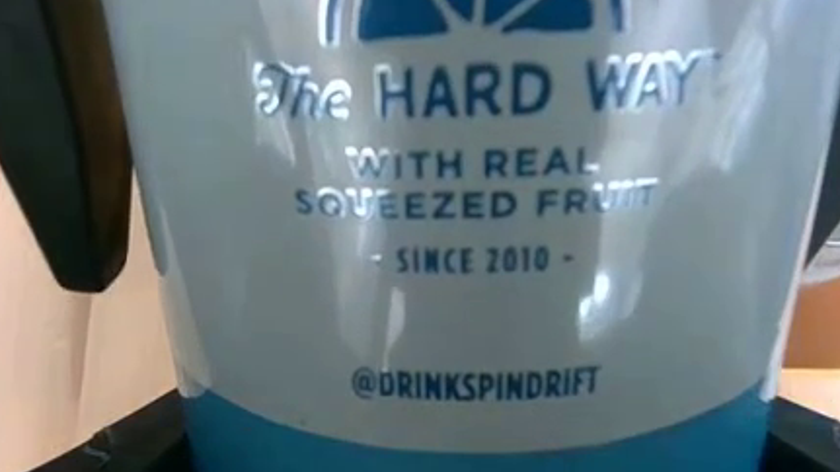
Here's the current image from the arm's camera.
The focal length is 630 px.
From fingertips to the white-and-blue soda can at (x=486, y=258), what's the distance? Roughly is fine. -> 7 centimetres from the fingertips.
